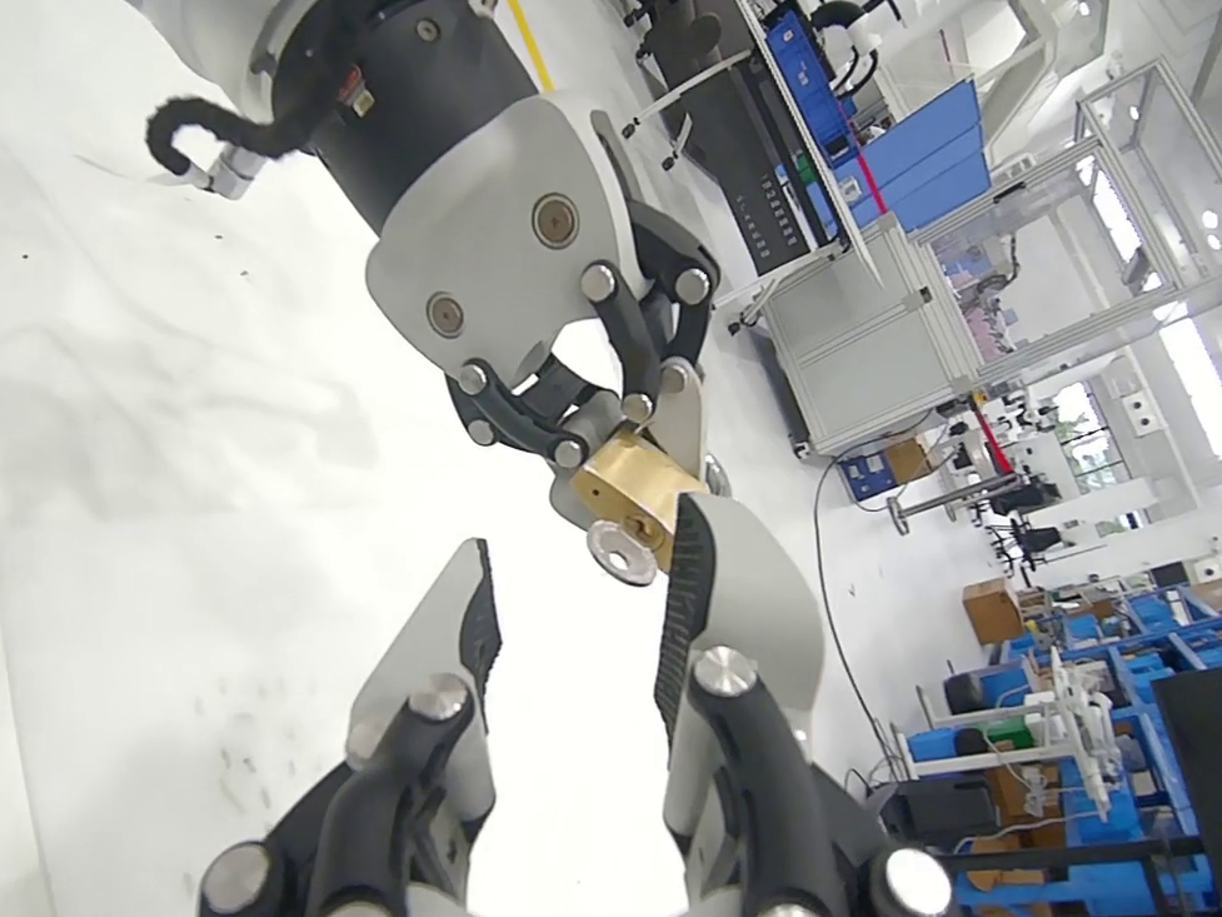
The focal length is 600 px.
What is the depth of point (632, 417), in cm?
16.4
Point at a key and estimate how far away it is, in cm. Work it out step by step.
Position in the image: (622, 549)
Opposite edges: (590, 529), (652, 579)
Size in the image = sqrt((652 - 590)**2 + (579 - 529)**2) = 80 px
Physical size ~ 2.3 cm
Depth = focal length * physical size / size in the image = 600 * 2.3 / 80 = 17.2 cm
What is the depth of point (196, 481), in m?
0.282
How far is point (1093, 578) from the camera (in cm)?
555.8
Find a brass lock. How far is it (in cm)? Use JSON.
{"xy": [632, 486], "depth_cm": 16.2}
